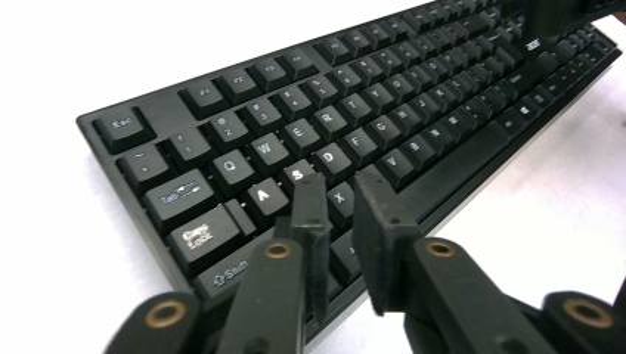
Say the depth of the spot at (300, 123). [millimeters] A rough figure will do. About 157 millimetres
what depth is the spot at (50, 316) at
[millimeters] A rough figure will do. About 112 millimetres
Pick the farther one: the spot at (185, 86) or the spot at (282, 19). The spot at (282, 19)
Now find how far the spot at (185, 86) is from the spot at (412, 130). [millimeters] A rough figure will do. About 121 millimetres
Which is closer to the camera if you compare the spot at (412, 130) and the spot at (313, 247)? The spot at (313, 247)
